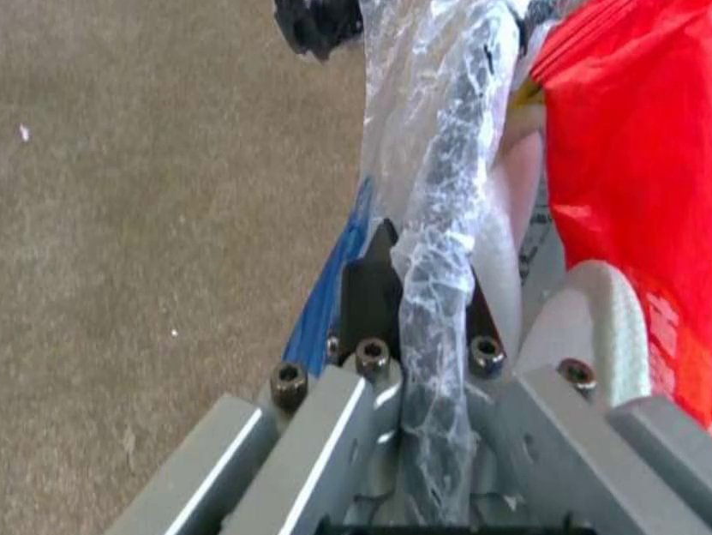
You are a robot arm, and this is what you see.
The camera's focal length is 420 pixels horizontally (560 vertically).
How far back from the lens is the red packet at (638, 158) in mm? 145 mm
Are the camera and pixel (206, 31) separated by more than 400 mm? yes
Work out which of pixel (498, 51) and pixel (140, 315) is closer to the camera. pixel (498, 51)
